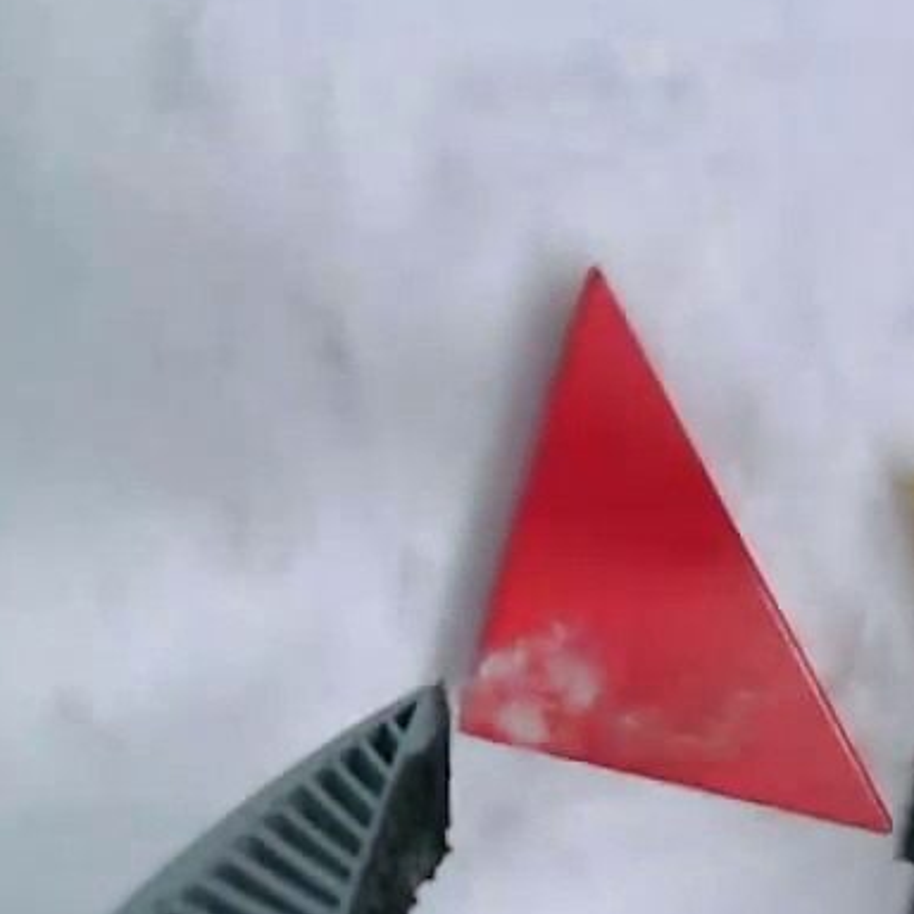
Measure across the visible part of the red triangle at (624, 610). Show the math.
Actual size: about 4.6 cm
Edge pixels: (462, 697), (743, 548)
Size in the image = sqrt((743 - 462)^2 + (697 - 548)^2) = 318 px
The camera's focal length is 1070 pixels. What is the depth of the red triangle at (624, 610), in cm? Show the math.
Distance from the camera = focal length * actual size / size in the image = 1070 * 4.6 / 318 = 15.5 cm
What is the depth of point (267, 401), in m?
0.147
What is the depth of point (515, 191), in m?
0.139
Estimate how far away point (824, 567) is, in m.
0.156
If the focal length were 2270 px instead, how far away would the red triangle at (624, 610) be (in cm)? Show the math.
Distance from the camera = focal length * actual size / size in the image = 2270 * 4.6 / 318 = 32.8 cm
